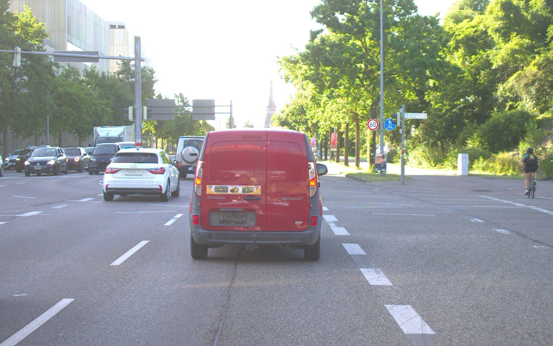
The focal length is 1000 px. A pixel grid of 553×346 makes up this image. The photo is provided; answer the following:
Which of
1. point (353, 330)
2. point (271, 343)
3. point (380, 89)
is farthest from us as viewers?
point (380, 89)

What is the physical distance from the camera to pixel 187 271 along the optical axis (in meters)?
11.9

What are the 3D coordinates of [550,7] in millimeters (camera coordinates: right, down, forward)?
(18034, -10803, 65510)

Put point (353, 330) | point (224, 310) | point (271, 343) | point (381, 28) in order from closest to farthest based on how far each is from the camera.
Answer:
point (271, 343), point (353, 330), point (224, 310), point (381, 28)

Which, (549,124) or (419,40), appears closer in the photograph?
(419,40)

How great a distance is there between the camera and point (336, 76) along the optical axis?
5581 centimetres

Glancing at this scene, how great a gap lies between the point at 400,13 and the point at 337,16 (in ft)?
12.6

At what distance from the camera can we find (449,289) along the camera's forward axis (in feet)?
35.5

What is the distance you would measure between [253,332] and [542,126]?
153ft

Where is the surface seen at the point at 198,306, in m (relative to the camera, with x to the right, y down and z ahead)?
(-0.74, 1.26, 9.49)

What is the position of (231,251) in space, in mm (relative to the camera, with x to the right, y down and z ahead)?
(-633, 1112, 14116)

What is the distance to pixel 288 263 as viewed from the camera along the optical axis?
12.9 metres

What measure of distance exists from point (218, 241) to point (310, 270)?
1221 mm

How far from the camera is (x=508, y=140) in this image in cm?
5957

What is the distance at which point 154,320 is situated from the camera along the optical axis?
870 cm

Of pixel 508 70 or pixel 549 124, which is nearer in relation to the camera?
pixel 549 124

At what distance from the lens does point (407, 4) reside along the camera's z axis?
186ft

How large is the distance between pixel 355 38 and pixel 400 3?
327 cm

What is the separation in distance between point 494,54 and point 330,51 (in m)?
19.8

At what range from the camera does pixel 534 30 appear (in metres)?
66.6

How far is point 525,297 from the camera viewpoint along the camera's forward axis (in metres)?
10.4

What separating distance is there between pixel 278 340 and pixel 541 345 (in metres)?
2.08

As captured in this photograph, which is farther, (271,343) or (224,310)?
(224,310)
